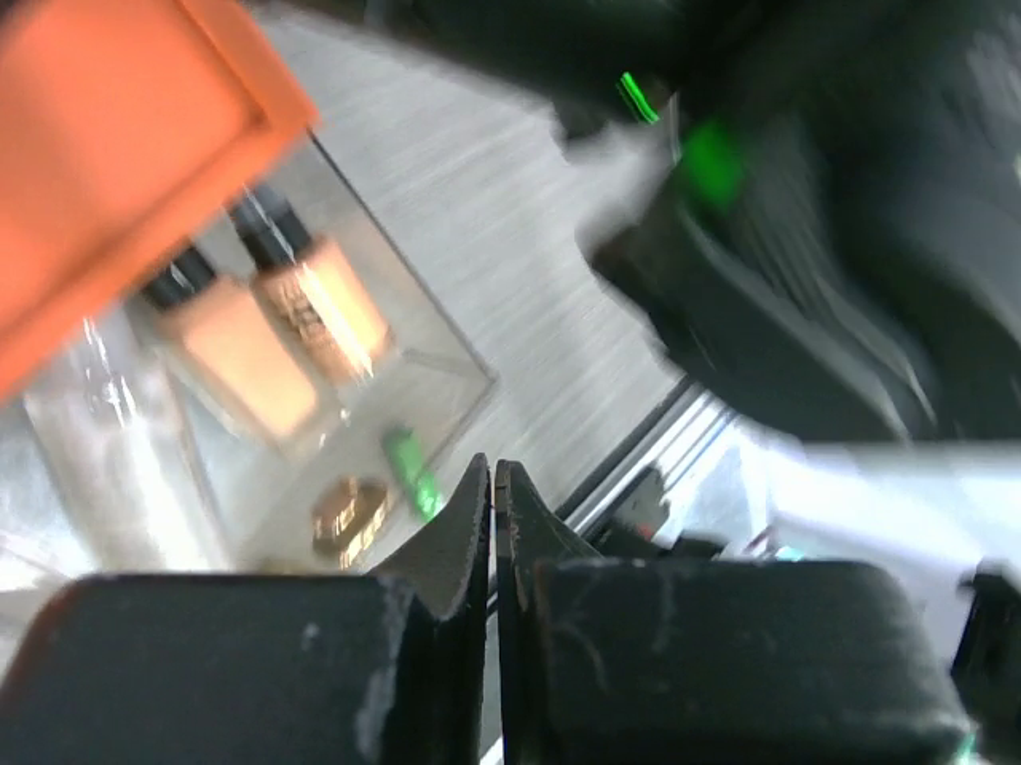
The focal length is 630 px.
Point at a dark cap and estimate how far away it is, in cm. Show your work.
Location: (189, 271)
Edge pixels: (156, 305), (204, 259)
Span in pixels = √((204 - 156)² + (305 - 259)²) = 66 px
Actual span ≈ 2.2 cm
Distance from the camera = focal length · actual span / span in pixels = 630 · 2.2 / 66 = 21.0 cm
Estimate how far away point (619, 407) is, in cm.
56.3
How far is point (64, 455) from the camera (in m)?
0.186
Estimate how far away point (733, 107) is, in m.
0.093
